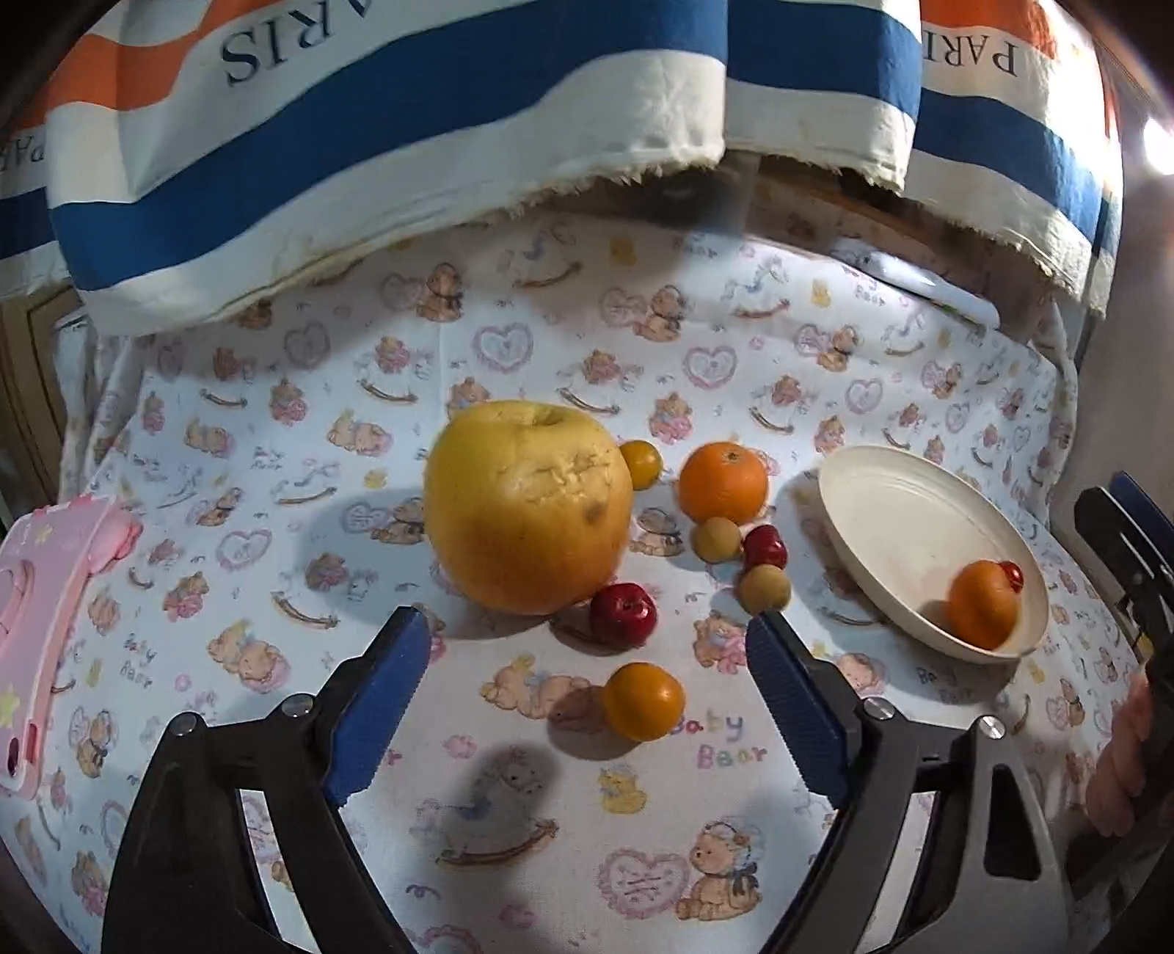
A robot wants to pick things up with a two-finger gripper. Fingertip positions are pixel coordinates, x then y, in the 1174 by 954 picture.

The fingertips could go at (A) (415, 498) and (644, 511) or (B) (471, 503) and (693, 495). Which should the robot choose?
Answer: A

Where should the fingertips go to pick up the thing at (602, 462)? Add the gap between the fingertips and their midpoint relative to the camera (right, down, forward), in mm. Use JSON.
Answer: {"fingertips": [[414, 493], [634, 484]], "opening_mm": 90, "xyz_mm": [-23, 0, 178]}

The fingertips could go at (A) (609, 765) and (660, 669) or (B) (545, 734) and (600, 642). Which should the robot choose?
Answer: A

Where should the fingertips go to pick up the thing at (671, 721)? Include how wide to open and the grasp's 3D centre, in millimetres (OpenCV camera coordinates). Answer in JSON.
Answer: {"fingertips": [[555, 751], [712, 681]], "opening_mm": 66, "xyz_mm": [20, 81, 145]}

